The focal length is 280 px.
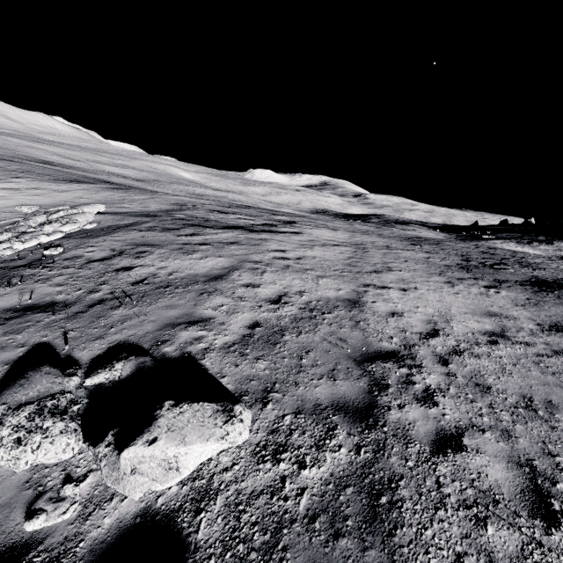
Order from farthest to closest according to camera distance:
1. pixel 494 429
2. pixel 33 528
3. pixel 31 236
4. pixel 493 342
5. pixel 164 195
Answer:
pixel 164 195 > pixel 31 236 > pixel 493 342 > pixel 494 429 > pixel 33 528

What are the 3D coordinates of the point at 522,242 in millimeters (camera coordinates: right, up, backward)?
(36323, 5888, -42344)

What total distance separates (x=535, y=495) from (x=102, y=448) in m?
5.27

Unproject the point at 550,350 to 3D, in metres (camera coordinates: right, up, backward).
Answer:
(6.93, -1.78, -7.26)

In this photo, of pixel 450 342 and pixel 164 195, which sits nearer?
pixel 450 342

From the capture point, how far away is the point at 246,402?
14.3ft

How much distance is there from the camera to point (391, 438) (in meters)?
3.90

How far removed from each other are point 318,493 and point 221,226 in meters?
13.5

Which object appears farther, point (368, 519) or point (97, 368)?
point (97, 368)

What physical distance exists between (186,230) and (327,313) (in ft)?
29.1

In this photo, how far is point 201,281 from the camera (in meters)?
8.41

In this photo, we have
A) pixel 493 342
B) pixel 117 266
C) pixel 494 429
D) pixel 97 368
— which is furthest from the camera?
pixel 117 266

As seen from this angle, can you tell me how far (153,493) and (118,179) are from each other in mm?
69857

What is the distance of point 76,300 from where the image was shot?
739cm

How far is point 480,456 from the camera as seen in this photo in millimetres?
3809

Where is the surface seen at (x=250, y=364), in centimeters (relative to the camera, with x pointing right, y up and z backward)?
(-58, -154, -522)

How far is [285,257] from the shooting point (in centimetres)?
1130

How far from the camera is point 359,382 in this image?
4.94 metres

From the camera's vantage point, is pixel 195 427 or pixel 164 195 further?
pixel 164 195

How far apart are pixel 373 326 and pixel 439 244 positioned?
21.6 m

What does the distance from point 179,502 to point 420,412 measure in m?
3.60

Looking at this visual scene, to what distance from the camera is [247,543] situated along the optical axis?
9.59 feet

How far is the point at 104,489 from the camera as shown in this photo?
330 centimetres
